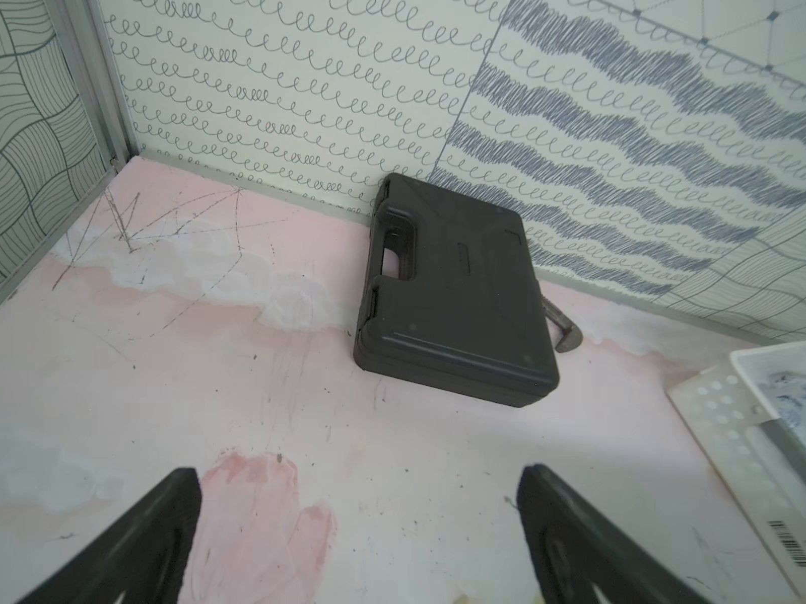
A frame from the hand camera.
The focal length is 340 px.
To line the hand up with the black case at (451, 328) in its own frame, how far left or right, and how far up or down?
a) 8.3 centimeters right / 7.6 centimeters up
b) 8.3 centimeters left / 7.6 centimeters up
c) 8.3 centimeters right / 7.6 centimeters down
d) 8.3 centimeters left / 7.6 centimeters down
c
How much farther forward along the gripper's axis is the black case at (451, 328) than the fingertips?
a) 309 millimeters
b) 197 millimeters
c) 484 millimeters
b
